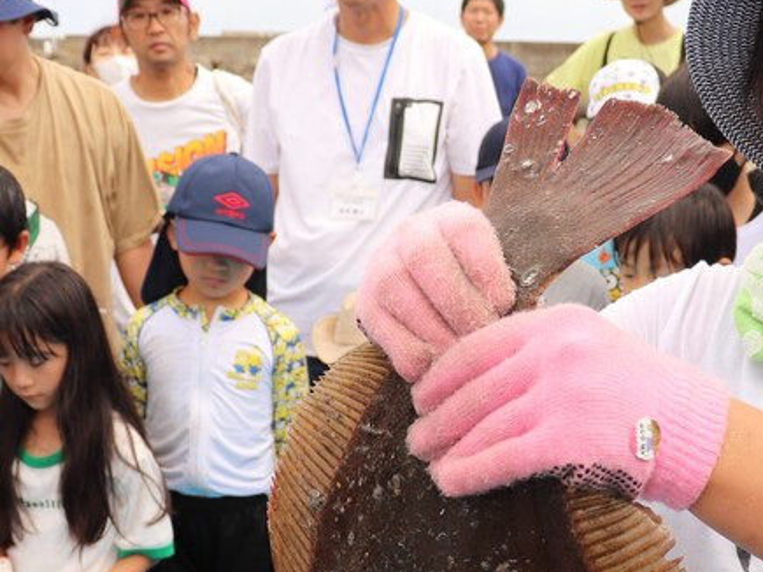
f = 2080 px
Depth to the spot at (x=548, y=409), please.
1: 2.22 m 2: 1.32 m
2
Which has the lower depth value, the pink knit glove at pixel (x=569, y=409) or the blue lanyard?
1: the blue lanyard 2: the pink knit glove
2
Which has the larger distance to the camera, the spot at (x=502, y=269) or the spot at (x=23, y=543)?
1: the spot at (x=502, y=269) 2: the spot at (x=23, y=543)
2
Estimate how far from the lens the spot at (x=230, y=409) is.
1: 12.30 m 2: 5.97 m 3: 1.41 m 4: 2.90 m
4
